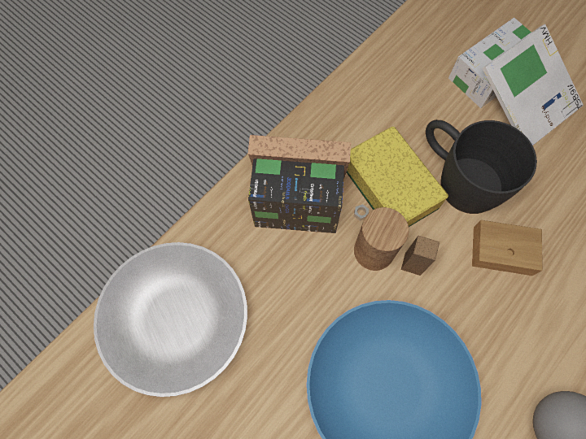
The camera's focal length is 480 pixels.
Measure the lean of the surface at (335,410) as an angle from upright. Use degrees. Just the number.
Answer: 53
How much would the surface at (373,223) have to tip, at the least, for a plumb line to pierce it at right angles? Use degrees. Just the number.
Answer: 0
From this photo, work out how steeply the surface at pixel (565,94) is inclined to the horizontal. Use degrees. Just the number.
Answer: 30
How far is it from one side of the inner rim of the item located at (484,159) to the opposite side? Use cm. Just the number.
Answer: 8.4
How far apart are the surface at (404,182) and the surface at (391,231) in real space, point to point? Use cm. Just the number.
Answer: 8.8
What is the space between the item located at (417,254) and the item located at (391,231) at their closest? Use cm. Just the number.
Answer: 1.1
